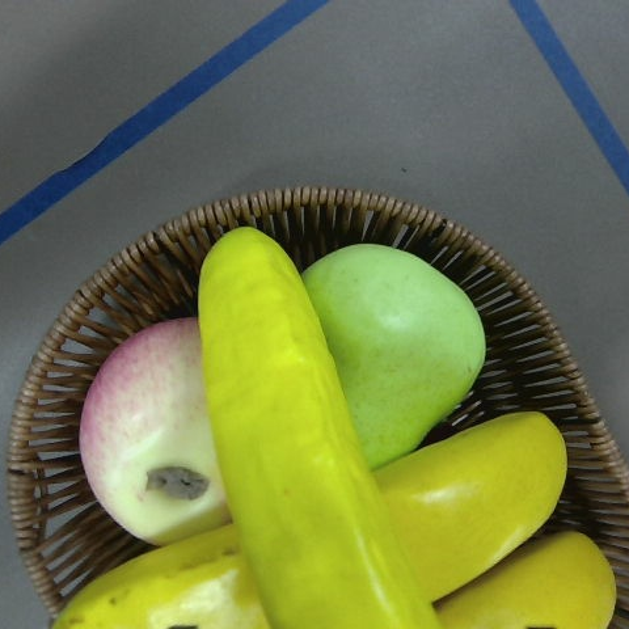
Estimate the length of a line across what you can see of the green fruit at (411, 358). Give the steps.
True size ≈ 6.7 cm
Edges: (372, 244), (434, 422)
Size in the image = √((434 - 372)² + (422 - 244)²) = 188 px
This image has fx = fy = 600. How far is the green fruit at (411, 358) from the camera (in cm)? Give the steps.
Depth = focal length · true size / size in the image = 600 · 6.7 / 188 = 21.4 cm
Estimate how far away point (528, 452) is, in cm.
19.7
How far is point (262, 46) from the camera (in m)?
0.257
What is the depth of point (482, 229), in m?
0.274
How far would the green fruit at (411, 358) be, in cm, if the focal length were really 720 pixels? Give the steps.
Depth = focal length · true size / size in the image = 720 · 6.7 / 188 = 25.7 cm
